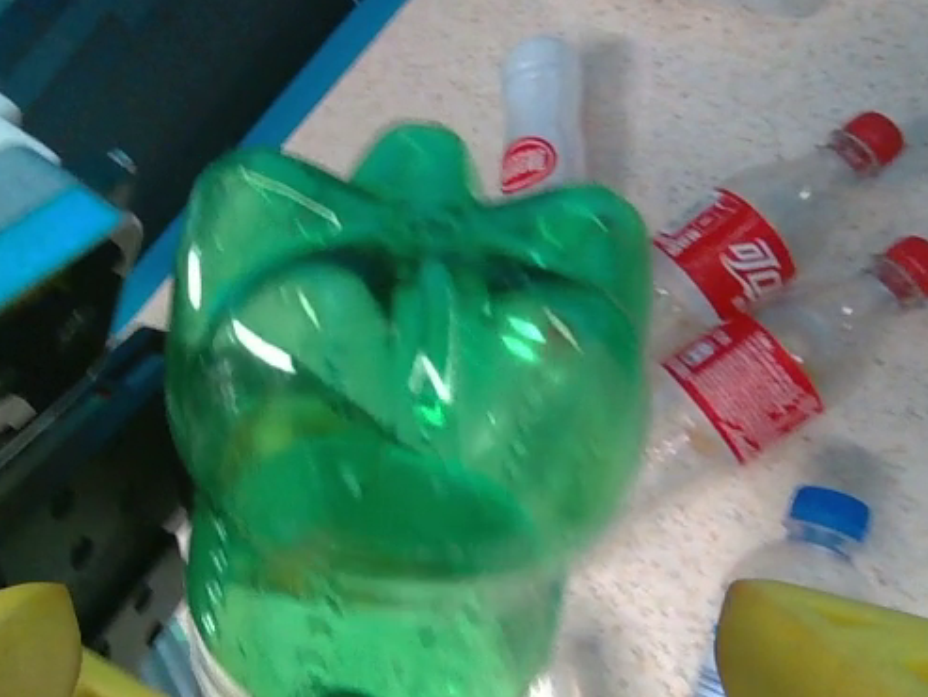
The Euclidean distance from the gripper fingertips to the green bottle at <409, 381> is 3.2 cm.
